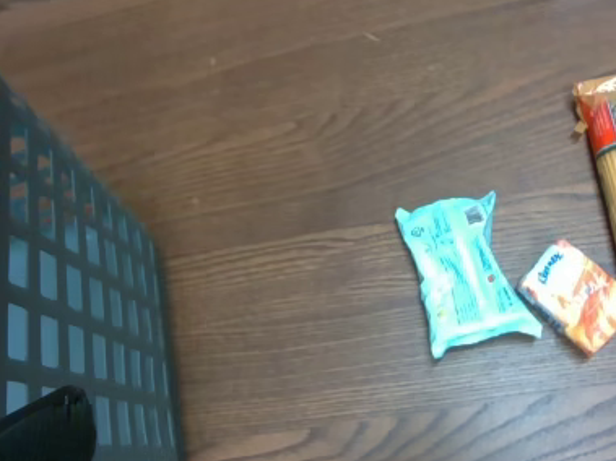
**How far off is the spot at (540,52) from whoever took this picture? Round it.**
Seen from the camera, the spot at (540,52) lies at a depth of 0.48 meters.

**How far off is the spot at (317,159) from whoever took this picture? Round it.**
Seen from the camera, the spot at (317,159) lies at a depth of 0.50 meters.

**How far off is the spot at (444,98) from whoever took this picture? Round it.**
Seen from the camera, the spot at (444,98) lies at a depth of 0.49 meters.

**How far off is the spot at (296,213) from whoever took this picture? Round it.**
Seen from the camera, the spot at (296,213) lies at a depth of 0.48 meters.

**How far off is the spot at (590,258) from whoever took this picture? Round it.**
Seen from the camera, the spot at (590,258) lies at a depth of 0.40 meters.

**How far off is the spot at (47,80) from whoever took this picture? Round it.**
Seen from the camera, the spot at (47,80) lies at a depth of 0.63 meters.

